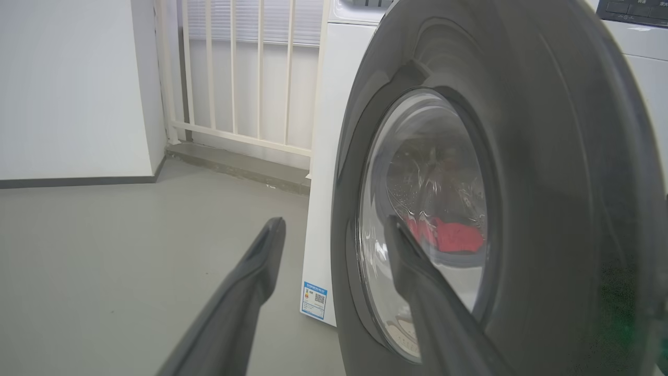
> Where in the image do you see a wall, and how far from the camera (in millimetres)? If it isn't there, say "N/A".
column 68, row 89, 1243 millimetres
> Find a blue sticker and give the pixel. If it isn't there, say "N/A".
column 314, row 300
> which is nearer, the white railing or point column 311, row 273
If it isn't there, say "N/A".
point column 311, row 273
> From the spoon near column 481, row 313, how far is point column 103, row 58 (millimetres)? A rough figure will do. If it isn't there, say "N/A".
N/A
